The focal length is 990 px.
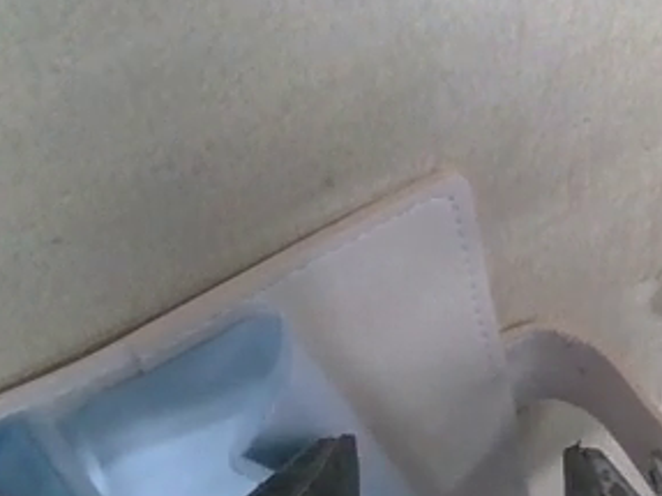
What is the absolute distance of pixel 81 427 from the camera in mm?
151

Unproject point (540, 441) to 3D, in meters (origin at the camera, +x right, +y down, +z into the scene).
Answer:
(0.045, 0.042, 0.207)

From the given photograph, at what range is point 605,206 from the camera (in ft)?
0.60

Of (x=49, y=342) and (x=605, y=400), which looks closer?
(x=49, y=342)

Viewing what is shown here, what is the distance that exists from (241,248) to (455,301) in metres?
0.04

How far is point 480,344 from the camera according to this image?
7.25 inches

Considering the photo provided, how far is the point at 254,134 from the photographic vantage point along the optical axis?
0.468 feet

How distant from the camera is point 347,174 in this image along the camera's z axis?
153 mm

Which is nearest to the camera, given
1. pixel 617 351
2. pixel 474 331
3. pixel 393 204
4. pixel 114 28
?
pixel 114 28

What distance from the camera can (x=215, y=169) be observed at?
0.467ft

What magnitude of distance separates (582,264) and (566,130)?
0.105ft

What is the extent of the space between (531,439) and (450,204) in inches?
2.63

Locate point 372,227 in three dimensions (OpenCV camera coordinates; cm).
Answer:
(0.7, -0.3, 15.9)

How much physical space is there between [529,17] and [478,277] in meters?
0.05

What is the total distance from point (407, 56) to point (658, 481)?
0.10m

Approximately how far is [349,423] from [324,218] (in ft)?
0.14

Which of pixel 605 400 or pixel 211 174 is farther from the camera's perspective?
pixel 605 400

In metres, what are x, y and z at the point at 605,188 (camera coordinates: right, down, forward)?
(0.051, -0.011, 0.179)

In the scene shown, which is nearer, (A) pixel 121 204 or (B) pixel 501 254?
(A) pixel 121 204

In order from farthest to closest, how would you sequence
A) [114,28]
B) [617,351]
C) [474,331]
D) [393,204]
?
[617,351], [474,331], [393,204], [114,28]

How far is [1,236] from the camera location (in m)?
0.13

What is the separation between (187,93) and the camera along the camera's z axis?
0.443 feet

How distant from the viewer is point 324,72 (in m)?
0.14
